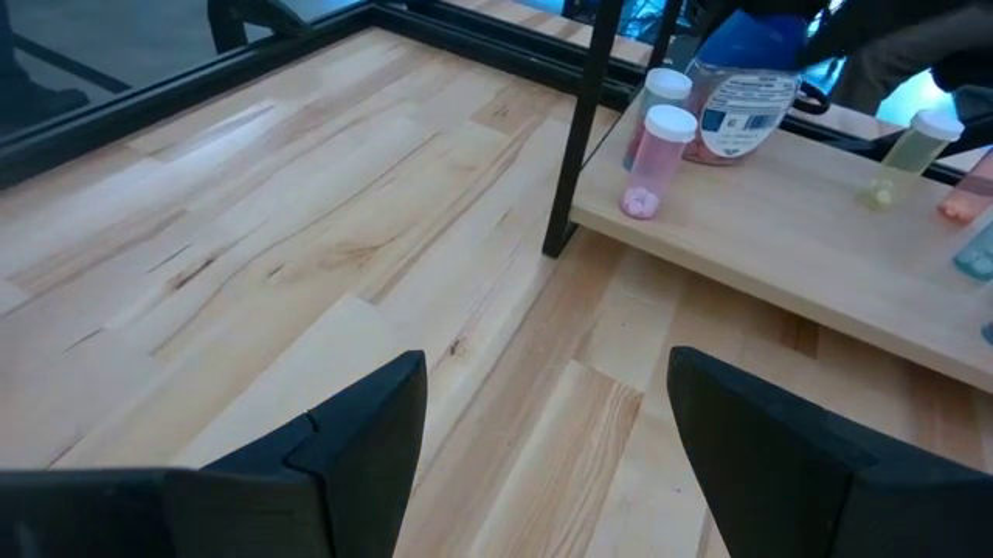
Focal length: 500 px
**Would a gripper starting at the left edge of the image have more or less risk of hitting the white cap at 671,123 than one at the right edge?**
Less

**If the robot shifts sideways to the camera's left, does it go away from or toward the white cap at 671,123?**
Away from

**To push the pink medicine bottle at 967,202 off the farther of the photo's left and right edges, which side of it do I poke, left or right?**
Right

